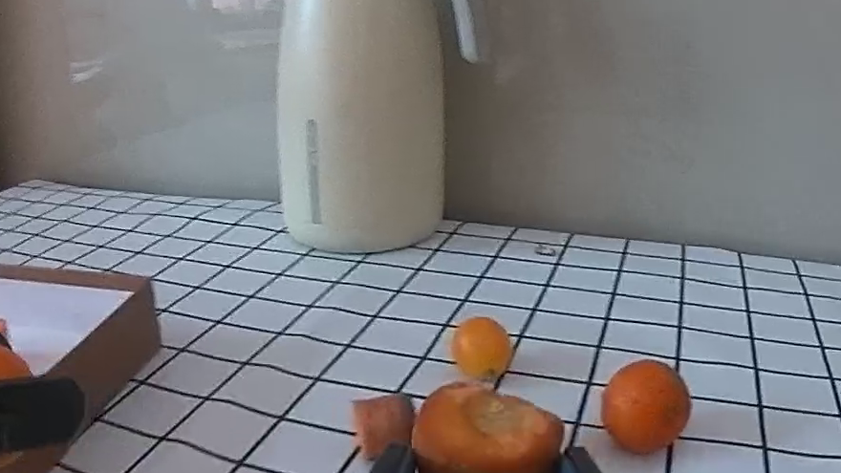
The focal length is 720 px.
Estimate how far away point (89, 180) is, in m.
0.742
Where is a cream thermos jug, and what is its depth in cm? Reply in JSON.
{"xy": [357, 77], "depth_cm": 49.3}
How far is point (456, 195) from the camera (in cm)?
63.1
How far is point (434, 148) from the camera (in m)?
0.549
